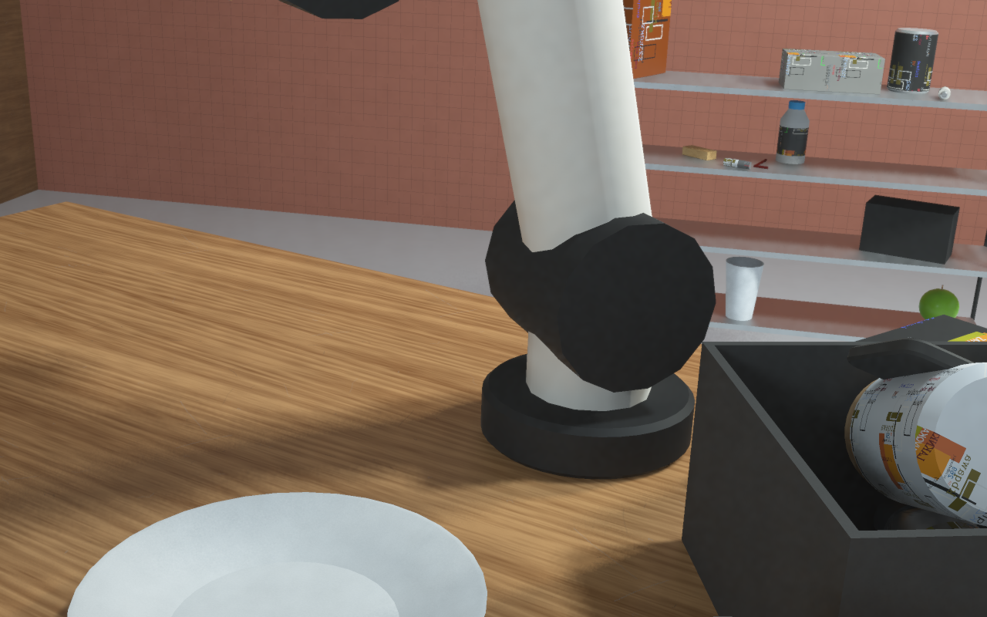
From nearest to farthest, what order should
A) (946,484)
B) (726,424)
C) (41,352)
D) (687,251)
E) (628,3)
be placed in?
(946,484) → (726,424) → (687,251) → (41,352) → (628,3)

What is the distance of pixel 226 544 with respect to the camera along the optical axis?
59.9 centimetres

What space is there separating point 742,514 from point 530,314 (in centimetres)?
21.8

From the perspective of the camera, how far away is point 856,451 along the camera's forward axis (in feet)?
1.91

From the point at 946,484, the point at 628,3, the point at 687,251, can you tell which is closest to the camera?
the point at 946,484

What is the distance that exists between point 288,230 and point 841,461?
3.31 meters

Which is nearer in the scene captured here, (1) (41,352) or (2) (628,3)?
(1) (41,352)

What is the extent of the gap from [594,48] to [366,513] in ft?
0.94

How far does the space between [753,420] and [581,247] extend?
182mm

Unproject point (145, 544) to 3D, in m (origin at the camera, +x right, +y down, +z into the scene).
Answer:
(-0.178, 0.120, 0.580)

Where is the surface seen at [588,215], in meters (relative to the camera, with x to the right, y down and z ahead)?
(0.056, -0.055, 0.673)

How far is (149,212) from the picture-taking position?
3.96m

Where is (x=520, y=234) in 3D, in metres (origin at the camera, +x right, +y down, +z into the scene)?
(0.017, -0.047, 0.727)

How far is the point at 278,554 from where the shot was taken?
1.971 ft

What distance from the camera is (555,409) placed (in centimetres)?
72.0

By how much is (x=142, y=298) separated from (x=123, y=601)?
493 millimetres

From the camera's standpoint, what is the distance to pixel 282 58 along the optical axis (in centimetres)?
385.7

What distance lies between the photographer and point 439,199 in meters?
3.90

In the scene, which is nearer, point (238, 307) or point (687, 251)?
point (687, 251)

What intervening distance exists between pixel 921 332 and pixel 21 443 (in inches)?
23.50

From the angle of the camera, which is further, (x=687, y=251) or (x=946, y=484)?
(x=687, y=251)

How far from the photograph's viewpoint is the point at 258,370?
851 mm

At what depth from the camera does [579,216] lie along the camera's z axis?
0.67m
